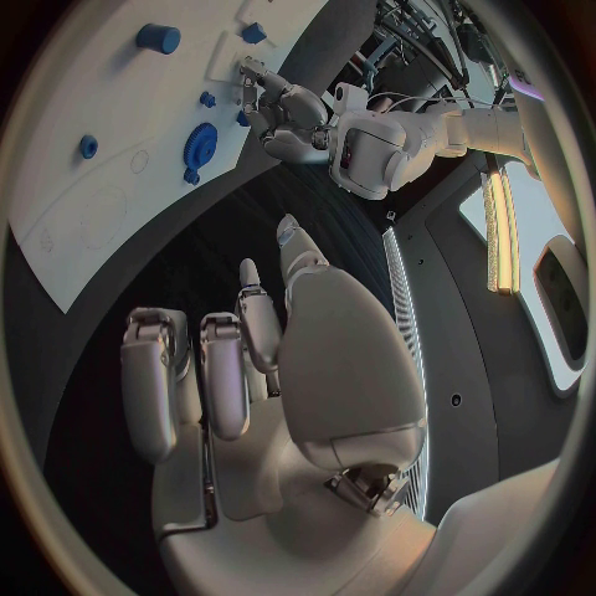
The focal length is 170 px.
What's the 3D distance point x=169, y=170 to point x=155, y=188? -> I'd say 2.7cm.
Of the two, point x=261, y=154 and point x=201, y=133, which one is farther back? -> Point x=261, y=154 is farther.
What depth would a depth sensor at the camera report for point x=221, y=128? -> Roughly 20.5cm from the viewpoint.
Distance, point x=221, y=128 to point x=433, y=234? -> It's about 266.0cm.
